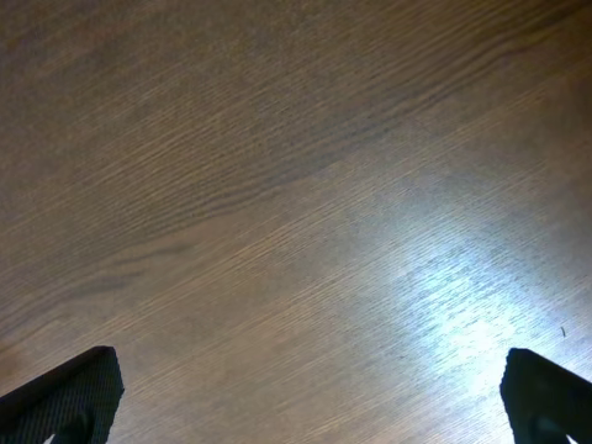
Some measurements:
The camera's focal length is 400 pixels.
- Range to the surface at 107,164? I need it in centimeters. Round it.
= 26
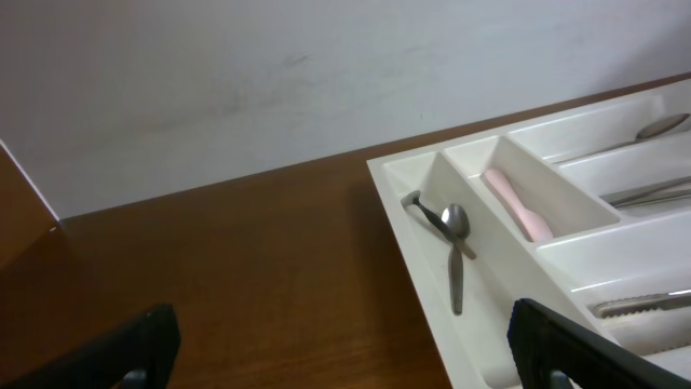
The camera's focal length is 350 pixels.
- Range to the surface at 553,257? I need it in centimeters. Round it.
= 27
